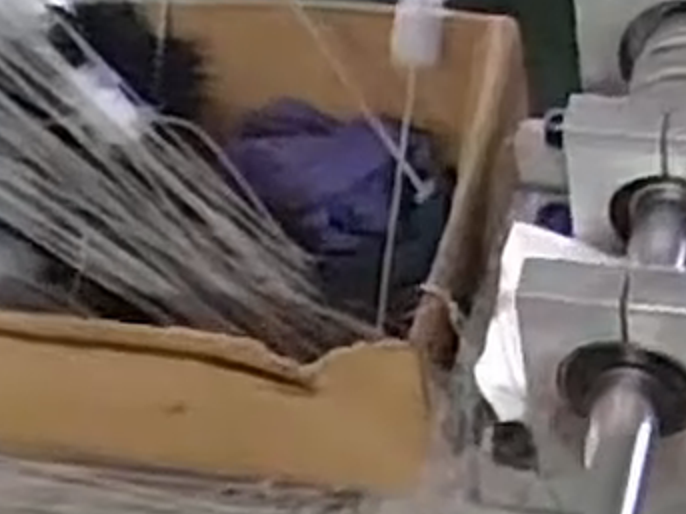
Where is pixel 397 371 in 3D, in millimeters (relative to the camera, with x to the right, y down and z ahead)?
(18, 38, 520)

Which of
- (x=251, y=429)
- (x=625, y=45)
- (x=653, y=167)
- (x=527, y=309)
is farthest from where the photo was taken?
(x=251, y=429)

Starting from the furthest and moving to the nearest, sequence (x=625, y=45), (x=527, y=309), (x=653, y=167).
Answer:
(x=625, y=45) > (x=653, y=167) > (x=527, y=309)

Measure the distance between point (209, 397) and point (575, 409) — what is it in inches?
6.48

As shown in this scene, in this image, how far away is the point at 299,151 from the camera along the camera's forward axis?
65.7 cm

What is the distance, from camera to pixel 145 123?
626 mm

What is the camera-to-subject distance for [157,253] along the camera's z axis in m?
0.609

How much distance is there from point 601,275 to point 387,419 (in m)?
0.151

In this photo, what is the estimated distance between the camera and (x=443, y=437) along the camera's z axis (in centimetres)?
51.2

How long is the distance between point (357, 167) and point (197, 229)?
0.076 metres

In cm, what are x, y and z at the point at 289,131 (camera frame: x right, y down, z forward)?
(-2.3, -5.4, 66.3)

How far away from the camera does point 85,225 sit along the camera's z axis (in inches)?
24.02

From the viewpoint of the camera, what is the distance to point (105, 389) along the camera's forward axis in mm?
571

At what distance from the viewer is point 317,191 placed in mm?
656

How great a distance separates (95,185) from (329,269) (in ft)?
0.322

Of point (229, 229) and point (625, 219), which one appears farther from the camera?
point (229, 229)

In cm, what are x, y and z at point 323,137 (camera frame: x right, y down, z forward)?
(-0.8, -5.1, 66.0)

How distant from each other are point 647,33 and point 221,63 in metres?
0.244

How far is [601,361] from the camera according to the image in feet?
1.370

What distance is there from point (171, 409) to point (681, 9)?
9.12 inches

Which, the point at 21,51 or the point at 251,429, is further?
the point at 21,51

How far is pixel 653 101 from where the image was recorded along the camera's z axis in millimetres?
462

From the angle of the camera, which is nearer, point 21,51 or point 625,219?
point 625,219
